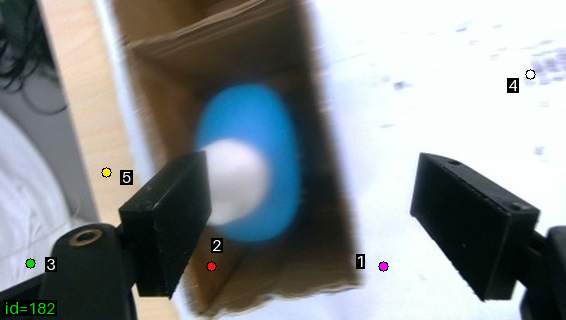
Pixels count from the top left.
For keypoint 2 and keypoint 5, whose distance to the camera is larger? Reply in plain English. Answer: From the camera's viewpoint, the farther of keypoint 2 and keypoint 5 is keypoint 5.
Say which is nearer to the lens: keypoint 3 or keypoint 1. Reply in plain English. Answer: In this photo, of keypoint 3 and keypoint 1, the one closer to the camera is keypoint 1.
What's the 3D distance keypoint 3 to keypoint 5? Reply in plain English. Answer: Keypoint 5 lies at a distance from keypoint 3 of about 1054 millimeters.
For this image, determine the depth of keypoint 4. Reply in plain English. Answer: Keypoint 4 appears at a camera distance of 266 millimeters.
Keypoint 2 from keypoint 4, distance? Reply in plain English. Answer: distance from keypoint 2 to keypoint 4 is roughly 323 millimeters
